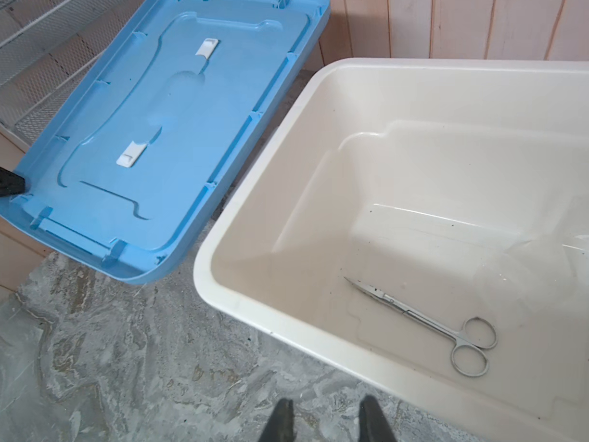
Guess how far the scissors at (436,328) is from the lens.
The depth of the scissors at (436,328) is 30.1 cm.
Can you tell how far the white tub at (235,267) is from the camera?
The distance from the camera to the white tub at (235,267) is 23.7 cm.
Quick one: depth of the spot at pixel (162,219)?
From the viewpoint of this photo, the spot at pixel (162,219) is 28.9 cm away.
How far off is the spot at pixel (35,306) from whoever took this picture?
The spot at pixel (35,306) sits 52.1 cm from the camera.
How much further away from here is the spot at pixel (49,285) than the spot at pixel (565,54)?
Relative to the spot at pixel (565,54), the spot at pixel (49,285) is further back by 18.3 cm.
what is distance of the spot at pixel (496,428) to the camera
The camera depth at the spot at pixel (496,428) is 11.8 cm.
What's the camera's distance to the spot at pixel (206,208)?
From the lens, the spot at pixel (206,208) is about 28.6 cm away.
